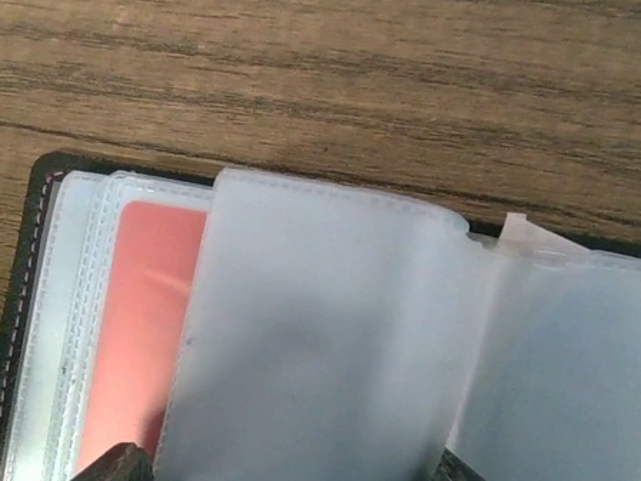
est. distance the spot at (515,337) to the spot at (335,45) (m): 0.063
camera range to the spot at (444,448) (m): 0.088
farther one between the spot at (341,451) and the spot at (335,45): spot at (335,45)
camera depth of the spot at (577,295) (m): 0.099
